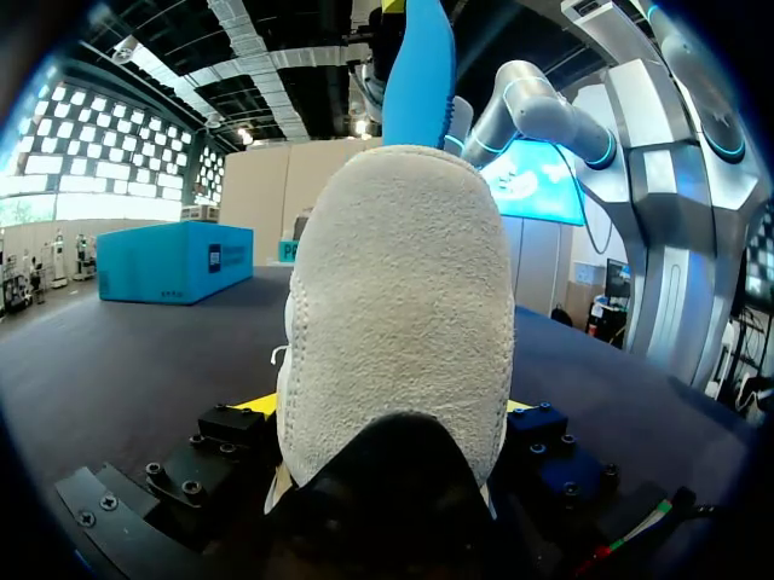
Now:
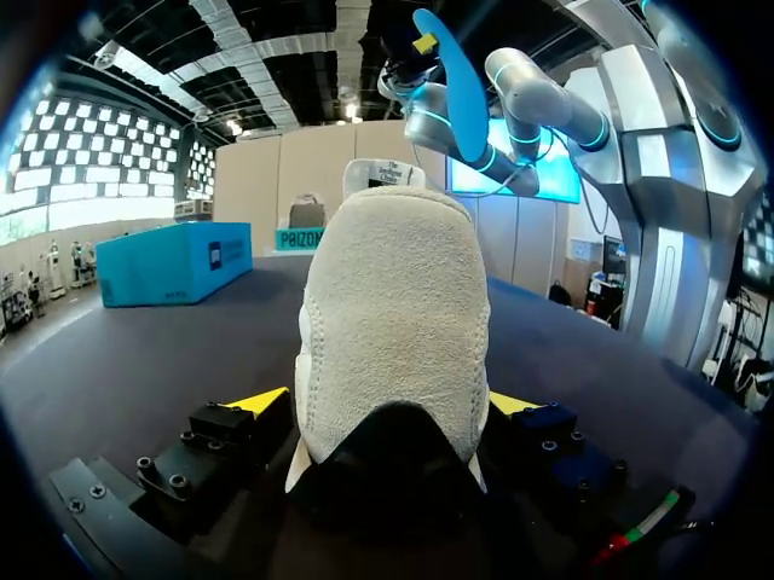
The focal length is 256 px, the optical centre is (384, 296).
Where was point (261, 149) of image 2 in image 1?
[270, 158]
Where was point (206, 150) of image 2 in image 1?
[216, 156]
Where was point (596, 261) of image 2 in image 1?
[599, 285]
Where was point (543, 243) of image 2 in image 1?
[546, 266]
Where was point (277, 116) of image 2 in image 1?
[288, 128]
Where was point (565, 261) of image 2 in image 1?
[568, 285]
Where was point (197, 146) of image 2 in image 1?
[208, 152]
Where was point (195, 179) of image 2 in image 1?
[203, 185]
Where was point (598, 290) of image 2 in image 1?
[599, 314]
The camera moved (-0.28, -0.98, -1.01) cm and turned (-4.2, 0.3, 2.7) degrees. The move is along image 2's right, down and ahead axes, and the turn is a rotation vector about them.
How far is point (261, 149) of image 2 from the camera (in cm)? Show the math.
Match in image 1: (270, 158)
Lens distortion: too large to triangulate
Depth ≈ 207.2 cm
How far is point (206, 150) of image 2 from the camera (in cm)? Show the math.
Match in image 1: (216, 156)
Lens distortion: too large to triangulate
Depth ≈ 484.6 cm
